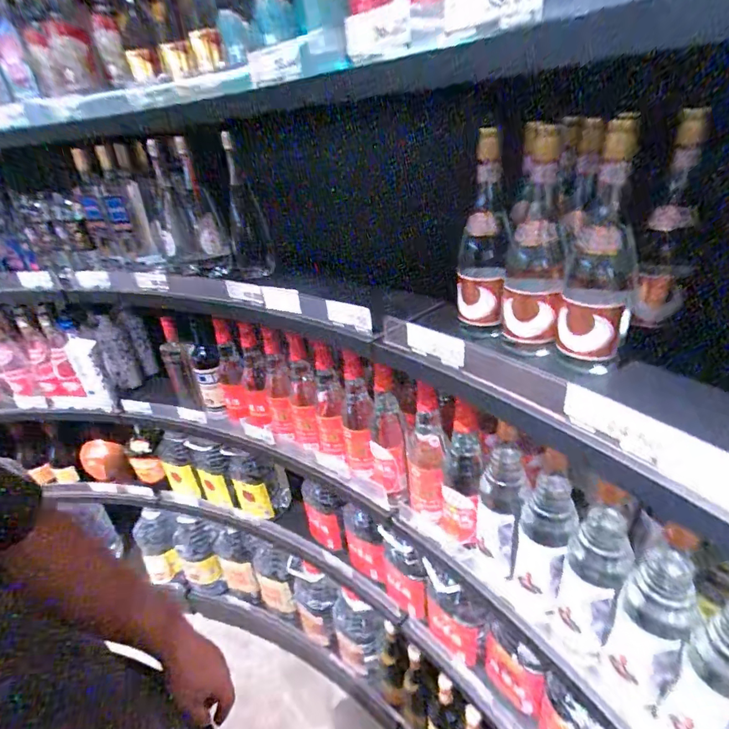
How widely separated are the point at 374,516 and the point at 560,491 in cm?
41.4

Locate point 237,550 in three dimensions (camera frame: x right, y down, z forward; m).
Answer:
(-0.367, 0.537, 1.285)

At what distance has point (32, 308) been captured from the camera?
42.49 inches

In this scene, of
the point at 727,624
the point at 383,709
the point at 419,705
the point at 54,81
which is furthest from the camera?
the point at 383,709

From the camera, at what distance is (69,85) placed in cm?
80.9

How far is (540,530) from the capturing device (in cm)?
54.6

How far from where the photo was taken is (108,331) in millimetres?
1132

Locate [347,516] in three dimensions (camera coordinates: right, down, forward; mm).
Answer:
(-38, 333, 979)

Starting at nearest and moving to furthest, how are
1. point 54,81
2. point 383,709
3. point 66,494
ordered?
1. point 54,81
2. point 383,709
3. point 66,494

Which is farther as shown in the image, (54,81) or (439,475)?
(54,81)

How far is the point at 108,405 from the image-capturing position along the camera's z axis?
3.719 feet

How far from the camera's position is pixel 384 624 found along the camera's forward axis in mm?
1002

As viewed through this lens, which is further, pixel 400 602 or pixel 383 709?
pixel 383 709

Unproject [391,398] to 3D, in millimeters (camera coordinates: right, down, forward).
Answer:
(46, 56, 743)

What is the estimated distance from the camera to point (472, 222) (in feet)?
1.83

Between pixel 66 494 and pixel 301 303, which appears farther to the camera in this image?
pixel 66 494

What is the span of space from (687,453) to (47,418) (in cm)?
142.2

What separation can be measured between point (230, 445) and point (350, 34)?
2.920 feet

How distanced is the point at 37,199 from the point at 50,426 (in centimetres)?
62.0

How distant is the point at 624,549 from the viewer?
0.48 m

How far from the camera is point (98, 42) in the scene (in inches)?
29.66

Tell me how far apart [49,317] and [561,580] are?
1.21 metres

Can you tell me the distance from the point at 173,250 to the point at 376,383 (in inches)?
22.80
